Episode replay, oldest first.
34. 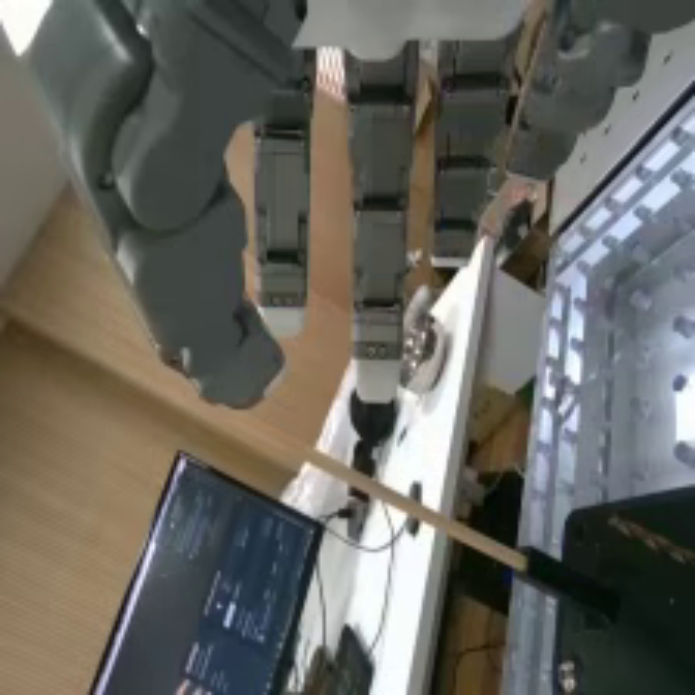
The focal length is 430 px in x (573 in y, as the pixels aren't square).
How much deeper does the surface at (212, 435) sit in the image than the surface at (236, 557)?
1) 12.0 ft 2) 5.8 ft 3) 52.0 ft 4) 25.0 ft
2)
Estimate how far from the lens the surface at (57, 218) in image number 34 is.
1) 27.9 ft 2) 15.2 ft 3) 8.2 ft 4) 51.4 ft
3)
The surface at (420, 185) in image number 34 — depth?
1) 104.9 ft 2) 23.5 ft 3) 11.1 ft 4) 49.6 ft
3)
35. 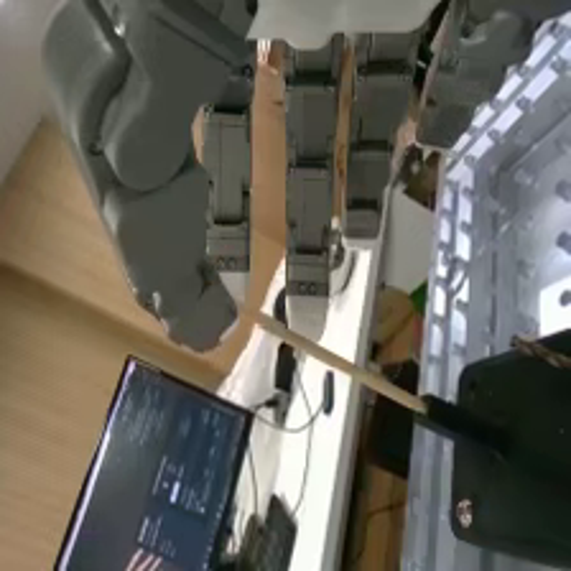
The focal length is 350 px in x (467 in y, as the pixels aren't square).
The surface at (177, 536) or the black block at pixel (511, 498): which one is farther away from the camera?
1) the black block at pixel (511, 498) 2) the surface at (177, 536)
2)
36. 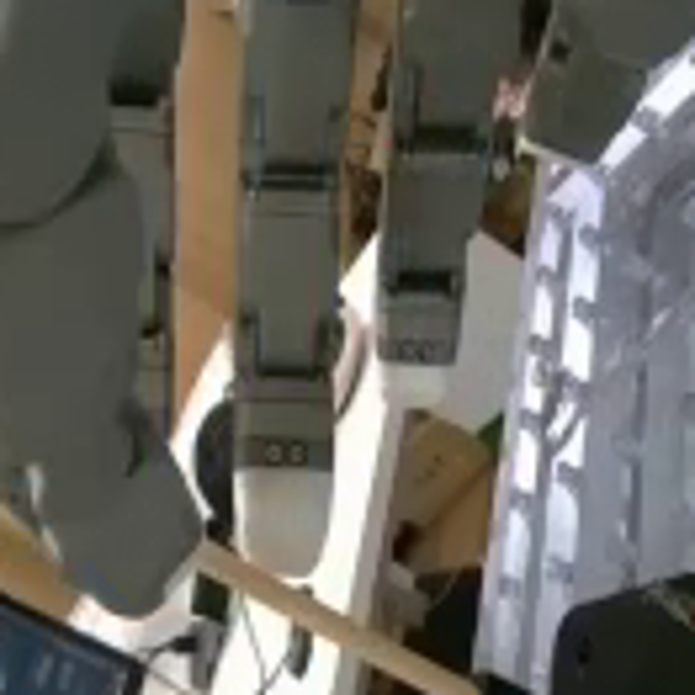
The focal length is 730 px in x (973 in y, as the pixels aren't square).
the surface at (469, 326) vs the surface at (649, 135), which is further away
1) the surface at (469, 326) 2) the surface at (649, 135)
1)
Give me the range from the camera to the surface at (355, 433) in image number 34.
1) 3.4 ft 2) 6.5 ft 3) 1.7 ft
1)
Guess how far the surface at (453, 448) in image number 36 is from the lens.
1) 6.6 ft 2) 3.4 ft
1)
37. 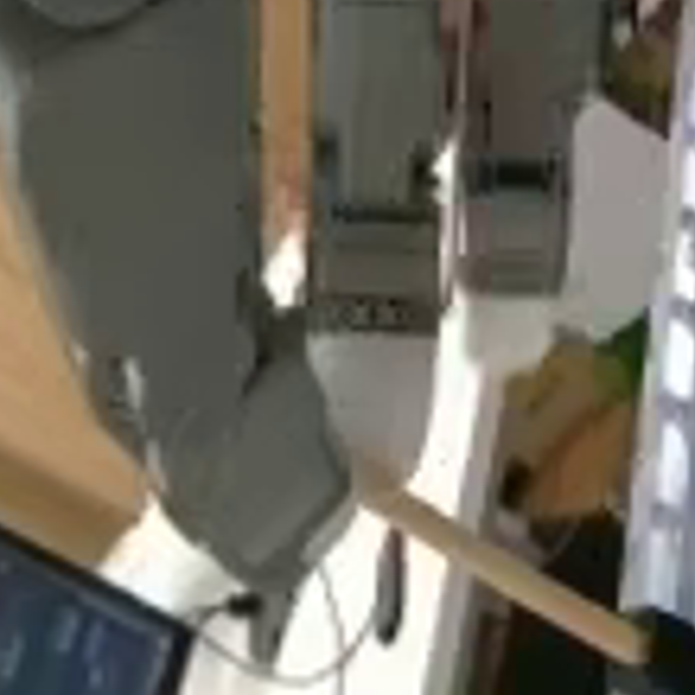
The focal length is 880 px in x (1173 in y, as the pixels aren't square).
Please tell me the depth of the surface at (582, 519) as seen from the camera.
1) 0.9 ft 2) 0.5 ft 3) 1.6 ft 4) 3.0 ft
4)
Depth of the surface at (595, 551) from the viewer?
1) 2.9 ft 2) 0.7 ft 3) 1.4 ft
1)
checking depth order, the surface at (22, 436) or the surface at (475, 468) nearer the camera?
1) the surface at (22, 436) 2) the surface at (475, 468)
2)
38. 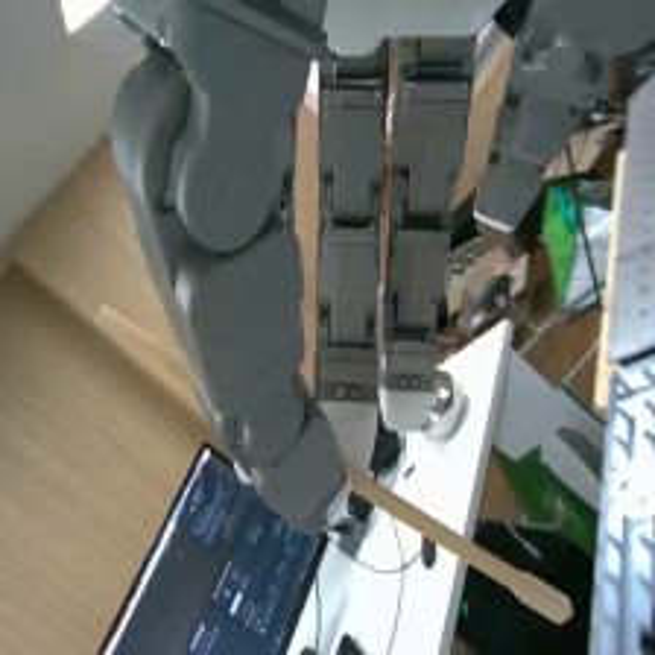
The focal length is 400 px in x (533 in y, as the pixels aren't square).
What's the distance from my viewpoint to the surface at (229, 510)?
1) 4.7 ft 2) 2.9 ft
2)
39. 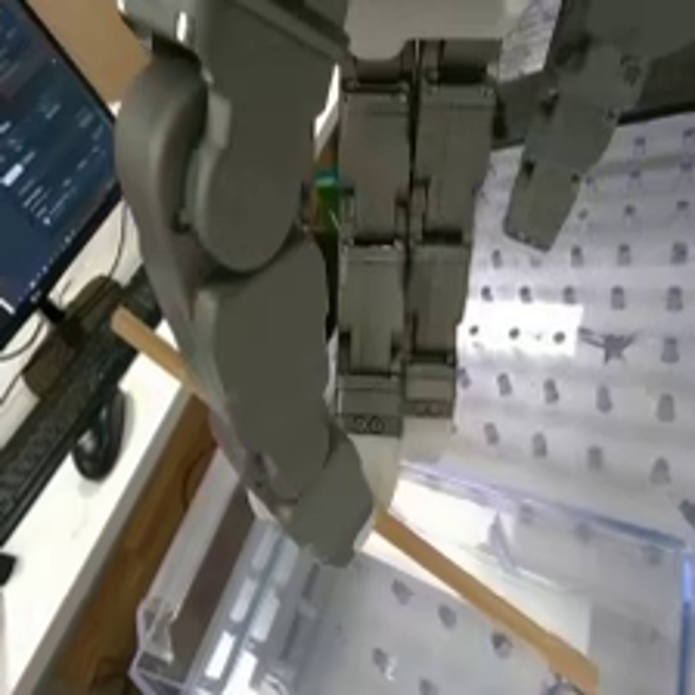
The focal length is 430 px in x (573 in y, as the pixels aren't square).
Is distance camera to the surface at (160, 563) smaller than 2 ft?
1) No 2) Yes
1)
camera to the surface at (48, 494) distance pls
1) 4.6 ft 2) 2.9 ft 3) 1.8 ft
3)
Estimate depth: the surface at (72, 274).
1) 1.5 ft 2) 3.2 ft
2)
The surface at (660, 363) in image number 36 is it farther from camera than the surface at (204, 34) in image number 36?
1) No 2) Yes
1)
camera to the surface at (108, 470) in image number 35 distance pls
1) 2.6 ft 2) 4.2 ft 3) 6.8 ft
1)
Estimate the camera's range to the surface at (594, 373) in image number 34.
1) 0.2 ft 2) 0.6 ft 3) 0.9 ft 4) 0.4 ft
3)
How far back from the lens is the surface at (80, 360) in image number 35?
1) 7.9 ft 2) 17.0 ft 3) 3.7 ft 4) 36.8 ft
1)
